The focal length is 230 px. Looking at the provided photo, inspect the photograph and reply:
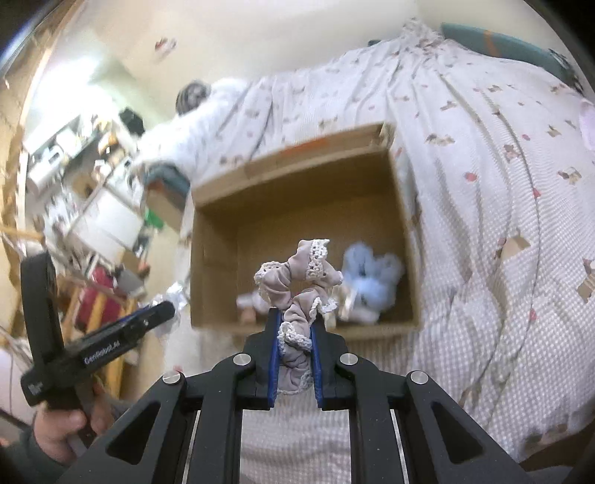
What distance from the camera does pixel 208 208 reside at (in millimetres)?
330

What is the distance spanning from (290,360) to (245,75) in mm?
1823

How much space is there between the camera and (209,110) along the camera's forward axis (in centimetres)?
80.4

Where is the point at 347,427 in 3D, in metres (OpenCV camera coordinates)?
(0.059, 0.193, 0.204)

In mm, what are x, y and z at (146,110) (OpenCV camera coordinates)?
(-2286, -2257, 2395)

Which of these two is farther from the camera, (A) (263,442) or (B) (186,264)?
(B) (186,264)

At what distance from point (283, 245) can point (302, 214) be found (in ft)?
0.19

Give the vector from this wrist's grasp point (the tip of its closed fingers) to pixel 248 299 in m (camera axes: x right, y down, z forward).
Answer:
(-0.072, 0.026, 0.209)

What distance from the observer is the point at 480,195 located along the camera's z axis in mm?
253

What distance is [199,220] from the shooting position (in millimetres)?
326

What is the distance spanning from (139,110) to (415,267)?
392.2cm

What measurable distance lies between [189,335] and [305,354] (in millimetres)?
373

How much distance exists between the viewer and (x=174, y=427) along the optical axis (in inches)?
1.75

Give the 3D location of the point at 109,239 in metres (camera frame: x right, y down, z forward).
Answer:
(-2.107, -0.216, 1.953)

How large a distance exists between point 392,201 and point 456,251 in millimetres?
114

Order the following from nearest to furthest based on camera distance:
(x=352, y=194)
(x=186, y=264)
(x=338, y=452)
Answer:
(x=338, y=452)
(x=352, y=194)
(x=186, y=264)

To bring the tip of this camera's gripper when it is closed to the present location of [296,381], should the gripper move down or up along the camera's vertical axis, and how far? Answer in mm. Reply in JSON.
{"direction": "down", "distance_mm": 21}

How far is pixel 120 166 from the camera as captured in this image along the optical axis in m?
2.14

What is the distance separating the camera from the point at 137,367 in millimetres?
1171

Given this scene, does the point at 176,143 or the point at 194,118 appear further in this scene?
the point at 194,118

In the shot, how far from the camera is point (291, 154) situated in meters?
0.42

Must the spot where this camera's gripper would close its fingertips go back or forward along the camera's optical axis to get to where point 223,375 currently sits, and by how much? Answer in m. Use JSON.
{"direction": "back", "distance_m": 0.062}

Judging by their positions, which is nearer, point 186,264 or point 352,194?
point 352,194

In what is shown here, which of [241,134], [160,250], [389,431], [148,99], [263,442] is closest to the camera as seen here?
[389,431]

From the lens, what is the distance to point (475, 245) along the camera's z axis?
0.773ft

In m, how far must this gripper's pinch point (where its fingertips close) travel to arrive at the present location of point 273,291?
0.03

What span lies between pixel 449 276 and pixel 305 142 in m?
0.34
